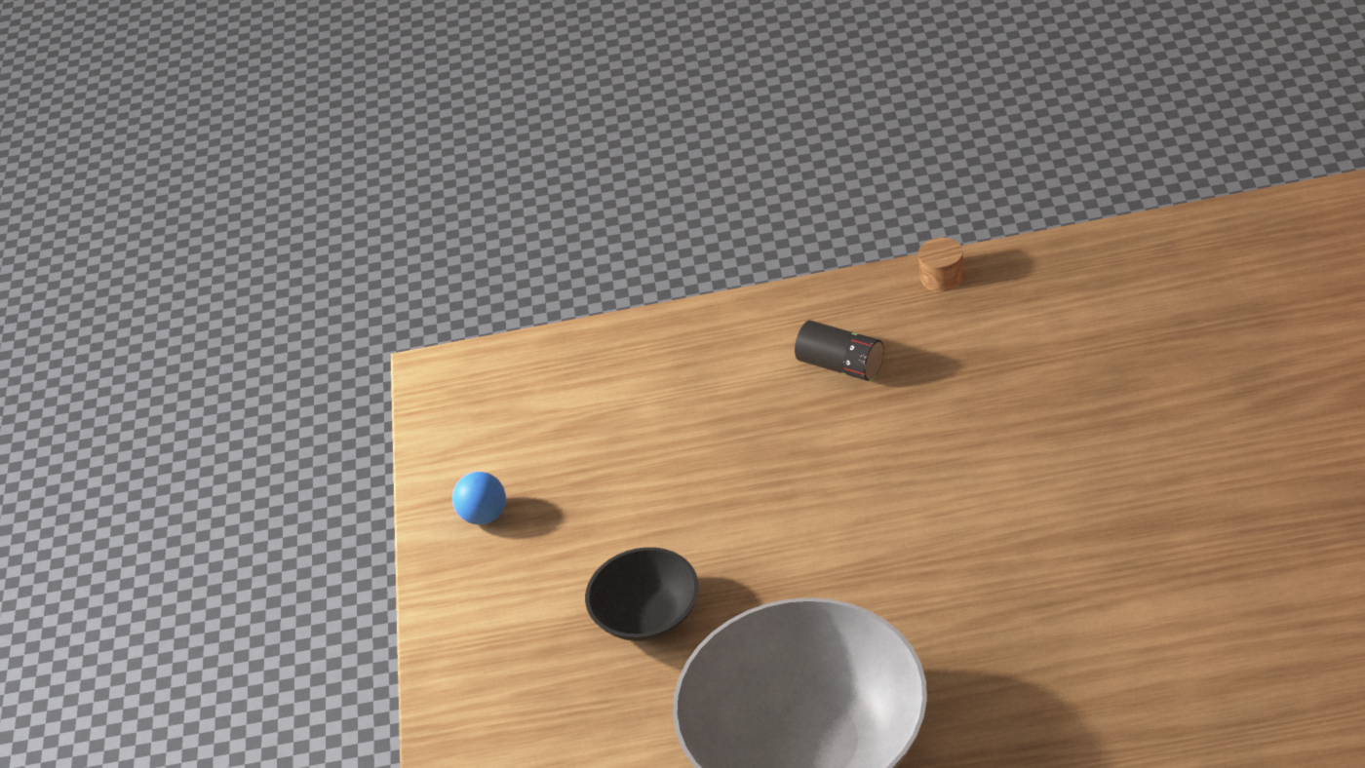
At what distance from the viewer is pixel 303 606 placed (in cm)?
276.2

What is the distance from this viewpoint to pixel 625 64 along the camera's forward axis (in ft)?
11.298

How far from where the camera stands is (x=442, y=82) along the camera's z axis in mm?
3485

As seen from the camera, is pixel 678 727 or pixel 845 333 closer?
pixel 678 727

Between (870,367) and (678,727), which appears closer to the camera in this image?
(678,727)

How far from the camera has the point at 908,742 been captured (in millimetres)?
1410

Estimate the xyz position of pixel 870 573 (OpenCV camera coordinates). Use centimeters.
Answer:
(13.3, 13.5, 157.9)

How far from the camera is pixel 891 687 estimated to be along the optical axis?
1.480m

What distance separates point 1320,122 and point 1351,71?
0.121m

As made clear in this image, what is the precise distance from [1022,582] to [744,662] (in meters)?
0.206

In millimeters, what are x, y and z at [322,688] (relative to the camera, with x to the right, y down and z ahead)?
(-432, 366, 2666)

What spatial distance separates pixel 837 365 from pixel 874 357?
29 millimetres

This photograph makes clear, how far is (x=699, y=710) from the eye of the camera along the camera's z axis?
1.481 metres

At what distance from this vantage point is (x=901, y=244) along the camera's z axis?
3.059 meters

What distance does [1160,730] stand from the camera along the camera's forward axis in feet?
4.755

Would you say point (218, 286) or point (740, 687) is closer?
point (740, 687)

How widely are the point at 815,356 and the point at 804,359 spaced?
0.039 ft
